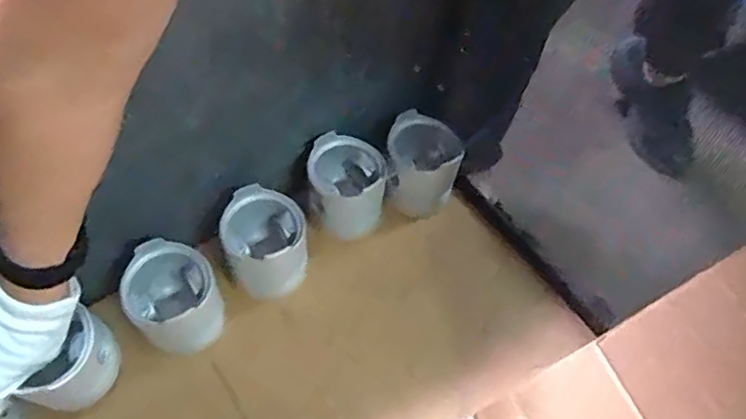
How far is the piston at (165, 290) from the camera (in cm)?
58.6
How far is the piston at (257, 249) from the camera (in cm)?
62.1
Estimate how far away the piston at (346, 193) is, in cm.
67.1
